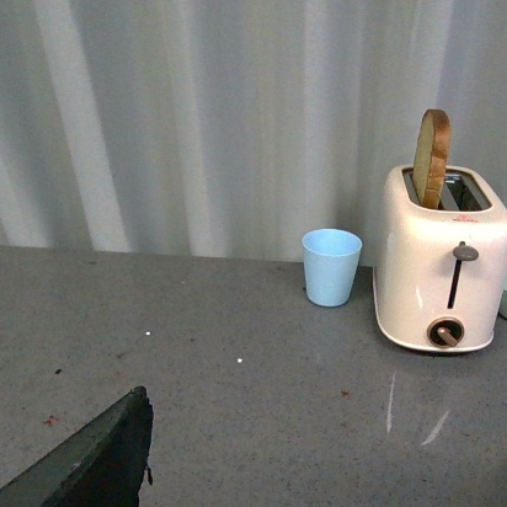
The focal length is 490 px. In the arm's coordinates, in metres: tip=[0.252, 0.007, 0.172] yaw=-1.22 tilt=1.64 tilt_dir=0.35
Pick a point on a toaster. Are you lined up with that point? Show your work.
Toaster: at (441, 265)
Spot straight below the gripper: below the picture
Error right in the picture ≈ 0.135 m
Error up in the picture ≈ 0.390 m
Picture right, in the arm's axes = (cos(yaw), sin(yaw)) = (cos(-1.22), sin(-1.22)) = (0.344, -0.939)
Picture up, in the arm's axes = (-sin(yaw), cos(yaw)) = (0.939, 0.344)
Move = error right · picture right + error up · picture up = 0.135 · (0.344, -0.939) + 0.390 · (0.939, 0.344) = (0.413, 0.007) m
Target = tip + move = (0.252, 0.007) + (0.413, 0.007) = (0.665, 0.014) m
Length of the move = √(0.413² + 0.007²) = 0.413 m
Lined up (within 0.02 m)? 0.413 ≥ 0.02, so no
